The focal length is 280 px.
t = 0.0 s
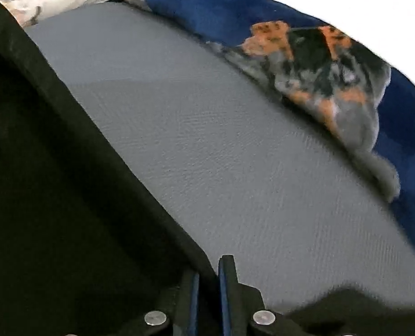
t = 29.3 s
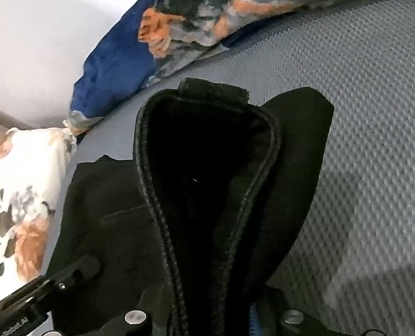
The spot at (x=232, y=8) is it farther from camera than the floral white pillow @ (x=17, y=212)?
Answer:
no
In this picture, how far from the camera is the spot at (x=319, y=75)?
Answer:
216 mm
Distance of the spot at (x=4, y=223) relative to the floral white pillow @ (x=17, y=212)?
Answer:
60 mm
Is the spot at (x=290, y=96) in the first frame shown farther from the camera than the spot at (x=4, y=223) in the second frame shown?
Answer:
no
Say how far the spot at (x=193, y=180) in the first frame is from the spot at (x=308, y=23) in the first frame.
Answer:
262 mm
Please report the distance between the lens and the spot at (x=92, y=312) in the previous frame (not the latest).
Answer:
136 mm
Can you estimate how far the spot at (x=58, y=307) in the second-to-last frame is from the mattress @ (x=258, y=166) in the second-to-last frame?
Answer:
250 mm
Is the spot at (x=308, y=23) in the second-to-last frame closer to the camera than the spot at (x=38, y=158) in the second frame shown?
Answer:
yes
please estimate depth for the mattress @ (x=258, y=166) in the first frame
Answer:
317 mm
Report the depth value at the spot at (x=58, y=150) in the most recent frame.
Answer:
629 mm
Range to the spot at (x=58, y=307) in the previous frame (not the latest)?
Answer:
134 mm
